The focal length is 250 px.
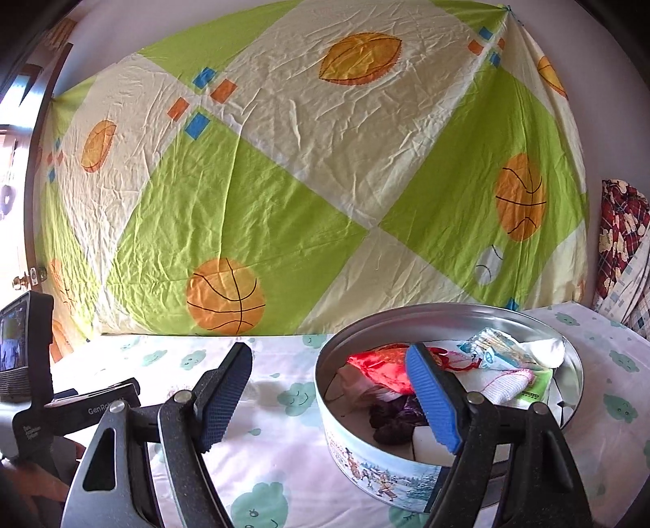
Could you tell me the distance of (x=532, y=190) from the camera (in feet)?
1.07

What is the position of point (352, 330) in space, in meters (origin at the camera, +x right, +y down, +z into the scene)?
(0.030, 0.060, 0.293)

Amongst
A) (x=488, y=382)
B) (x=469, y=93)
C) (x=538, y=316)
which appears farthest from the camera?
(x=538, y=316)

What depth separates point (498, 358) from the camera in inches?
7.47

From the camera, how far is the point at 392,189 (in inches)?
13.22

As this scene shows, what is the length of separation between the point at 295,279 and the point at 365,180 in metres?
0.18

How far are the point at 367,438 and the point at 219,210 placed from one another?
35.3 centimetres

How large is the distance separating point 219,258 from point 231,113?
0.23 m

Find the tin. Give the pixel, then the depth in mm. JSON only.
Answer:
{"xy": [366, 459], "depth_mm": 124}

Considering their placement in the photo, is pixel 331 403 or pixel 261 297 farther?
pixel 261 297

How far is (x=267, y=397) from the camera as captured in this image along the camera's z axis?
0.885 ft

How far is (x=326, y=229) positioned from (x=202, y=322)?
27.8 centimetres

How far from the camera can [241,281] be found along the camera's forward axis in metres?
0.38

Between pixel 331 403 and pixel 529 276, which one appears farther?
pixel 529 276

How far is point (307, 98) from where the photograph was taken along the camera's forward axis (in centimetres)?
29.9

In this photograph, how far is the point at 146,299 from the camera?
0.39m

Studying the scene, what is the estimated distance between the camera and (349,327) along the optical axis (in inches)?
11.33

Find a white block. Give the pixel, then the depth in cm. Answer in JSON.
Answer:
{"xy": [425, 445], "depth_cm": 13.9}

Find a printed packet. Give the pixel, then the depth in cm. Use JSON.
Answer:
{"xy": [494, 349], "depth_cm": 19.3}

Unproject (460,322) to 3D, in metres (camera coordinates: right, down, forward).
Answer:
(0.189, 0.061, 0.318)
